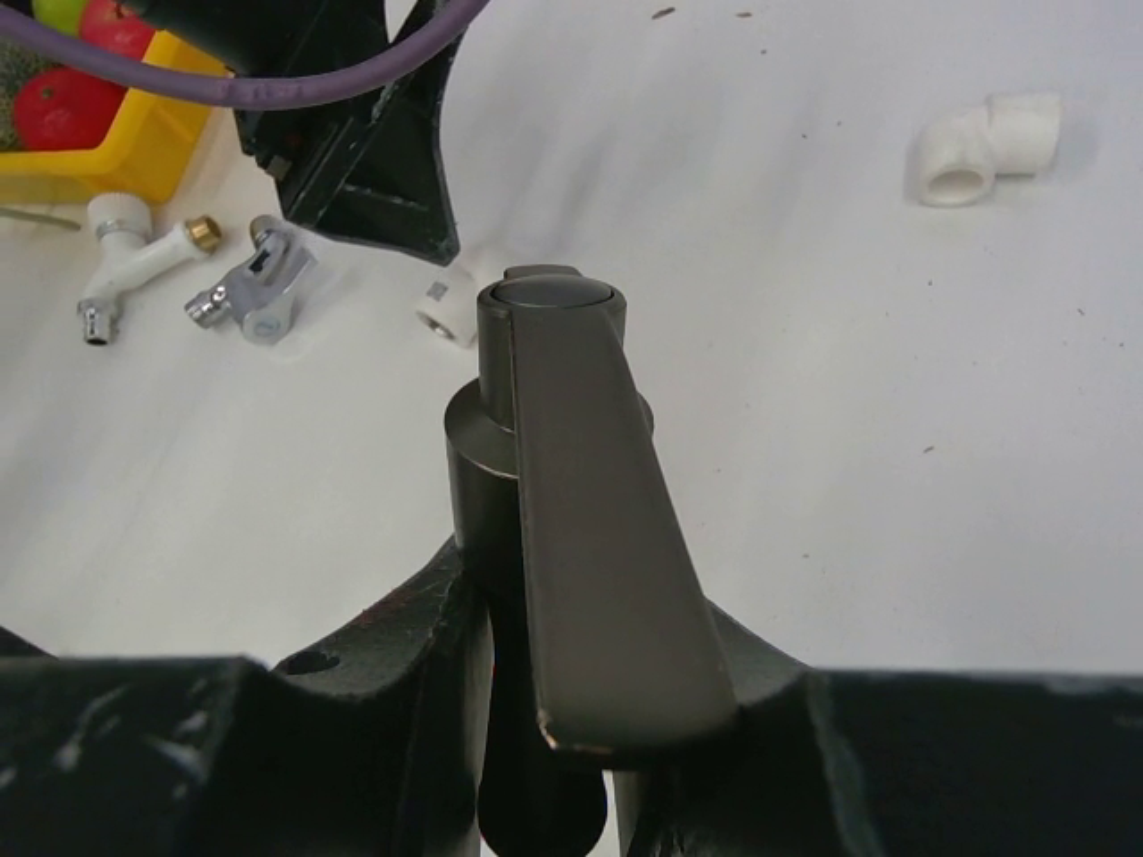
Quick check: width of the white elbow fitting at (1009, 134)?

0.034 m

